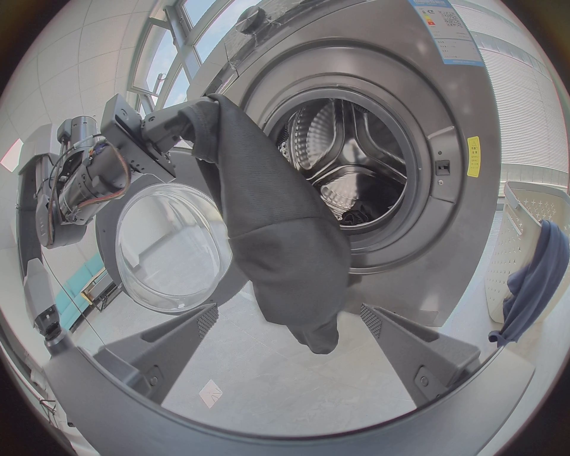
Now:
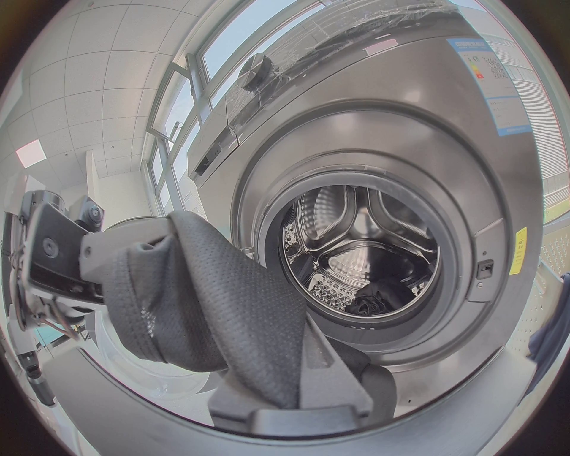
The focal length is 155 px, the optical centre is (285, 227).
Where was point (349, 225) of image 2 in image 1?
[338, 152]
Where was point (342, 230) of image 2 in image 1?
[332, 157]
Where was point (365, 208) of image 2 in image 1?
[353, 140]
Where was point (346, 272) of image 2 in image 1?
[337, 198]
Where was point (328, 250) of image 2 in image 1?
[320, 178]
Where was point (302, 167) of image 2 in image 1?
[292, 89]
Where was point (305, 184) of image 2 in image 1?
[294, 100]
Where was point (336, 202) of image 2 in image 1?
[329, 132]
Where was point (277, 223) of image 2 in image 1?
[273, 139]
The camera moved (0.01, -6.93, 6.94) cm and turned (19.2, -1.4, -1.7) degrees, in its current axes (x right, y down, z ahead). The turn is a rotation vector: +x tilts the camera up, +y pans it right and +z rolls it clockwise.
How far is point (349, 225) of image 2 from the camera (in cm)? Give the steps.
In image 1: (338, 152)
Lens distortion: too large to triangulate
Estimated depth ≈ 45.3 cm
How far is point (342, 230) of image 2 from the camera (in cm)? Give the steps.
In image 1: (332, 157)
Lens distortion: too large to triangulate
Estimated depth ≈ 47.4 cm
